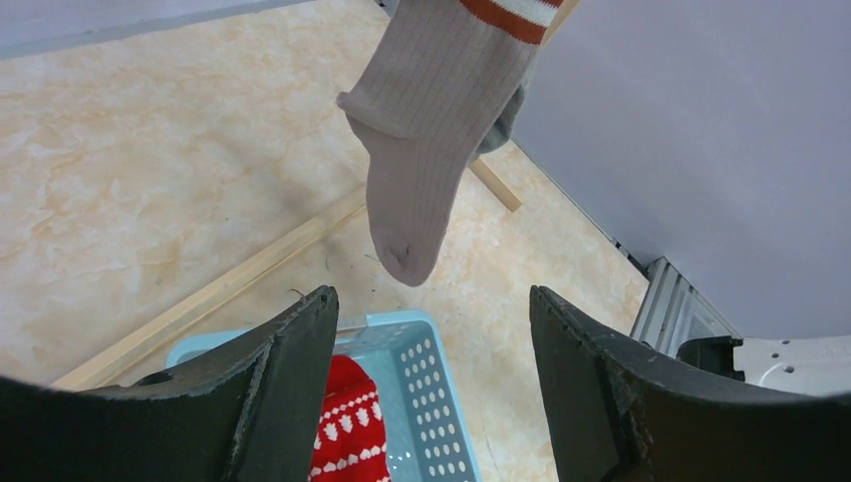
(1) Determine whether the red sock at (347, 432) is within 0.1 m of the end-effector fingertips. Return JSON.
Solution: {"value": false}
